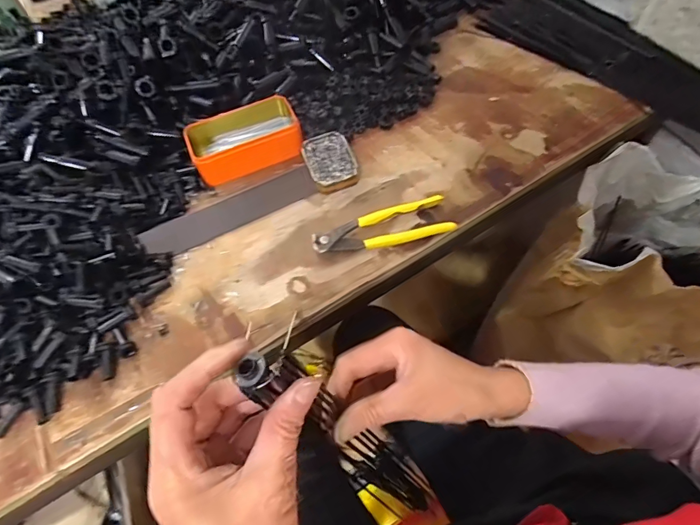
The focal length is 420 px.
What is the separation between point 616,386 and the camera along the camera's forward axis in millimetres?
356

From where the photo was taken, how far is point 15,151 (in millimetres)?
527

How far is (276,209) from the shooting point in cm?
53.3

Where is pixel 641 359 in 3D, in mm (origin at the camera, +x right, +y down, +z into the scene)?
(382, 127, 537)

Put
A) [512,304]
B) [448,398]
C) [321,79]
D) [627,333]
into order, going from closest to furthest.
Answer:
[448,398] → [627,333] → [321,79] → [512,304]

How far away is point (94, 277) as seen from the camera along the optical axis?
0.464 metres

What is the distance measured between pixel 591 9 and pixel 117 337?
0.782 meters

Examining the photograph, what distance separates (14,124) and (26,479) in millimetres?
417

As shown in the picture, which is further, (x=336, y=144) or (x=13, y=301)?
(x=336, y=144)

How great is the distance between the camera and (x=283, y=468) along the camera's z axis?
21.5cm

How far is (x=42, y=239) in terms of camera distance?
1.536 ft

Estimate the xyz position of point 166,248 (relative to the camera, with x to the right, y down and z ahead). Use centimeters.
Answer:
(-21.9, -1.7, 50.9)

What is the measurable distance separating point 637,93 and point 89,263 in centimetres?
74.5

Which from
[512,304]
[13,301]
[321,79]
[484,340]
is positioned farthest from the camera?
[484,340]

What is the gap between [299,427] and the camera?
0.226m

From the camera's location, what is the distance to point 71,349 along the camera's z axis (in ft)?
1.432

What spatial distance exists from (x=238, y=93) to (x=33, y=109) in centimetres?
25.5

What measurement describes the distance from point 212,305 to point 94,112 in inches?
12.42

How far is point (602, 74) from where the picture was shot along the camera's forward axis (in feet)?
1.933

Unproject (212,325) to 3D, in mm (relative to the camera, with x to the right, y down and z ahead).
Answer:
(-148, 68, 457)

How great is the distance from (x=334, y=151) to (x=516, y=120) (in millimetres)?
262

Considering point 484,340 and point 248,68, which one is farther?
point 484,340

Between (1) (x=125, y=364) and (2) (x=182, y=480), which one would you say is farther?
(1) (x=125, y=364)
